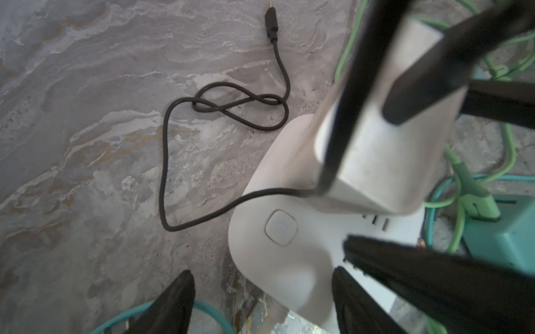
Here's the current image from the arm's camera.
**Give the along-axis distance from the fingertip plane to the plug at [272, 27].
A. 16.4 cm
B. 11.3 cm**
B

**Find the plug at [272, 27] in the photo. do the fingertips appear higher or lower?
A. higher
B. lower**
B

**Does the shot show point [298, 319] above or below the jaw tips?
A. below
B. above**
A

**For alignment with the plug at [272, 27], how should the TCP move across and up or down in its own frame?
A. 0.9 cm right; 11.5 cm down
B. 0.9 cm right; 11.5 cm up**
B

